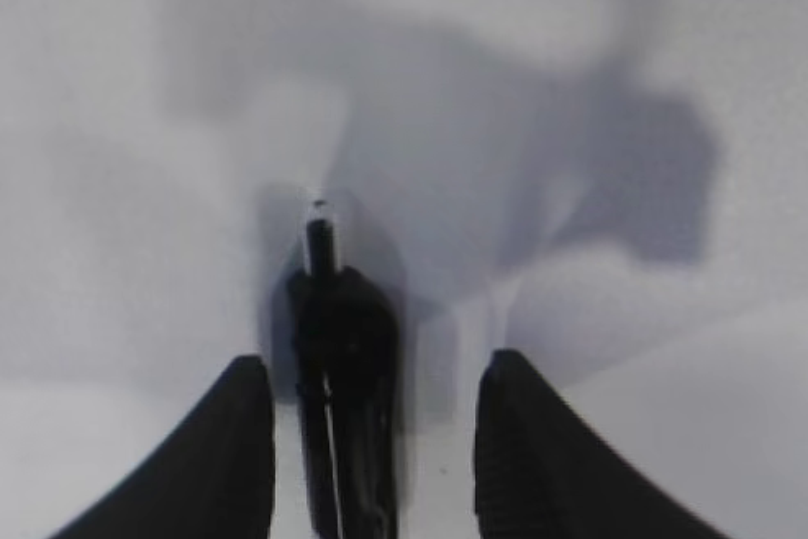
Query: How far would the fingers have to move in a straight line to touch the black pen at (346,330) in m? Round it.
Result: About 0.01 m
